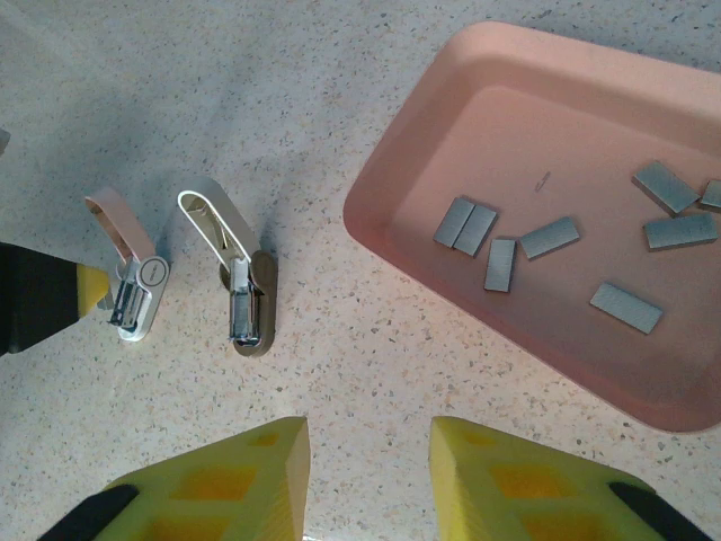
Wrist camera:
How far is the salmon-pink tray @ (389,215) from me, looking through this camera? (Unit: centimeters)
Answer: 25.8
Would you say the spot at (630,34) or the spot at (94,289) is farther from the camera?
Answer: spot at (94,289)
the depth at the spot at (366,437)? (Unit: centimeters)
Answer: 23.9
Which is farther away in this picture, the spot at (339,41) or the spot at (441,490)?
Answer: spot at (339,41)
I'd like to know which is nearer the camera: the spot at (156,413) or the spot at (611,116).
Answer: spot at (611,116)
